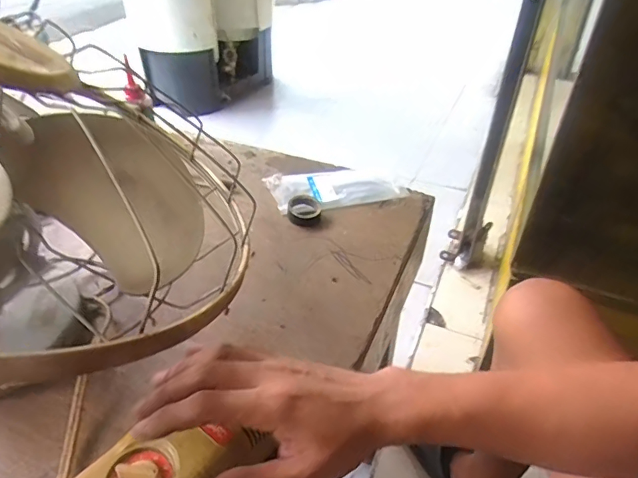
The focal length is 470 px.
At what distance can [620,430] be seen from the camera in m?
0.33

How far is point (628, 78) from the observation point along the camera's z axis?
568 millimetres

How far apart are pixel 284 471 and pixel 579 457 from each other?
219mm

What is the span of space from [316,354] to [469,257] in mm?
916

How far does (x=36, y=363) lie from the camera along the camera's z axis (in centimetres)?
22.0

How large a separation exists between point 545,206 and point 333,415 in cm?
52.0

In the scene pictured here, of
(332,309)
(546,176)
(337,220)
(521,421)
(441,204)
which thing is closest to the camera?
(521,421)

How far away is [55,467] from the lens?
35.7 centimetres

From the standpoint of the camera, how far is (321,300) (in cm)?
50.1

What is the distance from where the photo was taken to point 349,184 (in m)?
0.67

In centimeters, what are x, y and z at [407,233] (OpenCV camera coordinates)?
(11.2, -0.7, 59.1)

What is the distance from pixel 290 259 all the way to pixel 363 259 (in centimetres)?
8.6

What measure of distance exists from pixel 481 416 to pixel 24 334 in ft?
1.32

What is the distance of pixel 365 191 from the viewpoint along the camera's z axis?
65.9cm

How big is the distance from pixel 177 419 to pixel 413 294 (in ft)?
3.96

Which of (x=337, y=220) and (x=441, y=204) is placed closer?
(x=337, y=220)

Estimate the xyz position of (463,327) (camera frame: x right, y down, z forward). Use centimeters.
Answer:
(34.6, 21.3, 112.1)

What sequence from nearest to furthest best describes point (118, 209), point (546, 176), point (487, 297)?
1. point (118, 209)
2. point (546, 176)
3. point (487, 297)

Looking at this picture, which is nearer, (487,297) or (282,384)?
(282,384)

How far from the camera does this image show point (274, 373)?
309 millimetres

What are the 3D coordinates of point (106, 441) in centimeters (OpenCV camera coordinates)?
(-17.0, 16.2, 37.4)

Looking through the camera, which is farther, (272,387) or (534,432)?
(534,432)

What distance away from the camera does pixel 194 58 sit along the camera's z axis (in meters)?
2.30
